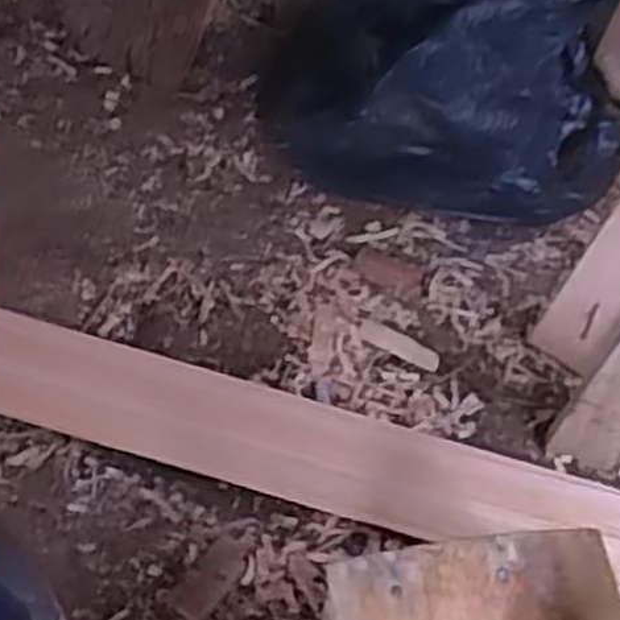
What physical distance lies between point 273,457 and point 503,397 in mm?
134

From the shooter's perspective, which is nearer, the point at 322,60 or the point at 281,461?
the point at 281,461

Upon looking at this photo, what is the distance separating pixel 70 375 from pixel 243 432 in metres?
0.099

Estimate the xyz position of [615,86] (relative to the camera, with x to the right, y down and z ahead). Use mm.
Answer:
(191, -140, 653)

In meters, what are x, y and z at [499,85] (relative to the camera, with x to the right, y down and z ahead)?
(0.107, -0.127, 0.586)

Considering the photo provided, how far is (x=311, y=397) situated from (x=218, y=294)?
8.2cm

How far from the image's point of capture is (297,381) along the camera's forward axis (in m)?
0.570

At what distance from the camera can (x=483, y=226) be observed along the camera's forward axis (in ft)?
2.013

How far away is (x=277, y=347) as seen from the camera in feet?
1.889

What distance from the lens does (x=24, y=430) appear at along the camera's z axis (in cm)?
54.0

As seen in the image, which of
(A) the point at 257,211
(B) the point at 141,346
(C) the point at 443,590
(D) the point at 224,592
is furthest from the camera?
(A) the point at 257,211

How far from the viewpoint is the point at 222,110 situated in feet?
2.206

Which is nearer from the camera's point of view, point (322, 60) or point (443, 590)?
point (443, 590)

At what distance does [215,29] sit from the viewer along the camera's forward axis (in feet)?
2.329

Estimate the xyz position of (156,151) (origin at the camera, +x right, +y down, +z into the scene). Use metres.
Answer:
(-0.096, -0.099, 0.640)

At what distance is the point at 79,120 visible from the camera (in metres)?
0.646

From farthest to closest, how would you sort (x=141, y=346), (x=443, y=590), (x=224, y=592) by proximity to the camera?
(x=141, y=346)
(x=224, y=592)
(x=443, y=590)

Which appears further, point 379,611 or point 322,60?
point 322,60

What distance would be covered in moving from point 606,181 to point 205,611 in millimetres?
338

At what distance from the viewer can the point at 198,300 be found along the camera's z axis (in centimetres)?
58.2

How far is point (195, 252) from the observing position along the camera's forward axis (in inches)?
23.68

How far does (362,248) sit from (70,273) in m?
0.170

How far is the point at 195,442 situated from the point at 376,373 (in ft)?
0.361
